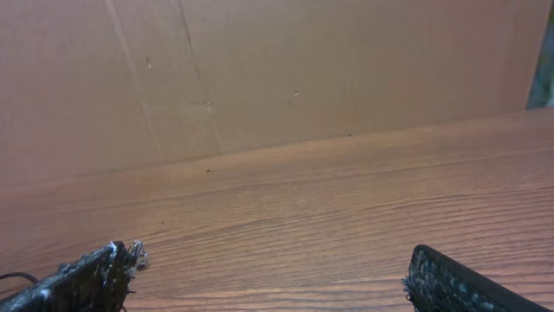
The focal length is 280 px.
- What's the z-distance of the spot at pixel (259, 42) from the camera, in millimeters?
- around 551 mm
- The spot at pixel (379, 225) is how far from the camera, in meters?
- around 0.358 m
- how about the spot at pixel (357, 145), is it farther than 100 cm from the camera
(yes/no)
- no
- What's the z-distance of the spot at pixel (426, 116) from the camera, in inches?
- around 23.6 in
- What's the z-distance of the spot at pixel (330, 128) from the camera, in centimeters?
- around 62.0 cm
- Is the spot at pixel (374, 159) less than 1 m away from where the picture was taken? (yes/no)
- yes
